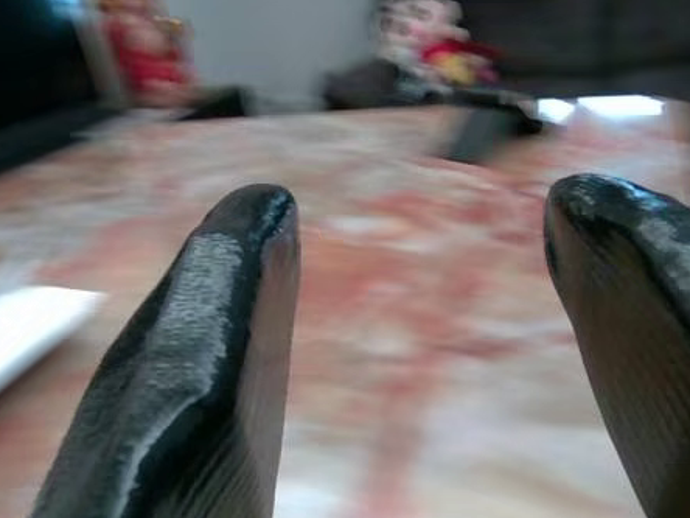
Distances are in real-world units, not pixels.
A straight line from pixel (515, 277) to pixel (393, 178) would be 9.1 inches long.
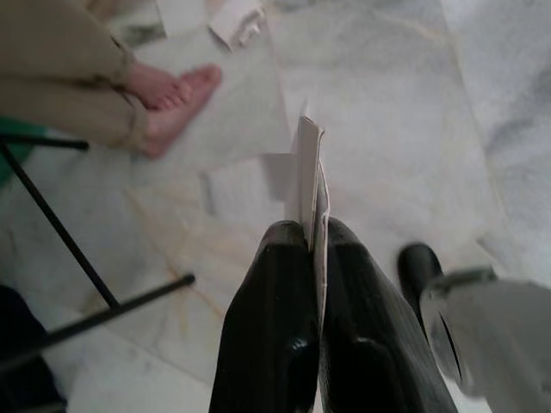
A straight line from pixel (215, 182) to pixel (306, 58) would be 12.3 inches long.
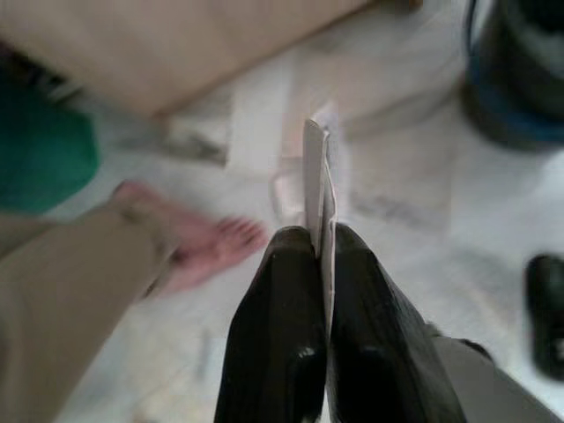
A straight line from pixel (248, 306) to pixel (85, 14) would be 18.8 inches long.
